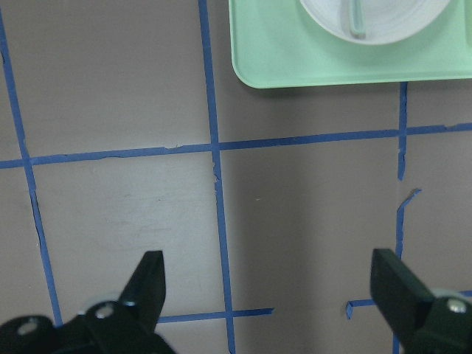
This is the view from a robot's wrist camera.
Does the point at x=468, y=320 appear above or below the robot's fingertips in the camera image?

The point at x=468, y=320 appears below the robot's fingertips in the camera image.

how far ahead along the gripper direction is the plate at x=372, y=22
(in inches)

Close to 11.5 inches.

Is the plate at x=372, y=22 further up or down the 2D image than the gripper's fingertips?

In the 2D image, the plate at x=372, y=22 appears further up.

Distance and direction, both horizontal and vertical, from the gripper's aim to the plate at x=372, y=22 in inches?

Shift it 5.4 inches right and 6.5 inches up.

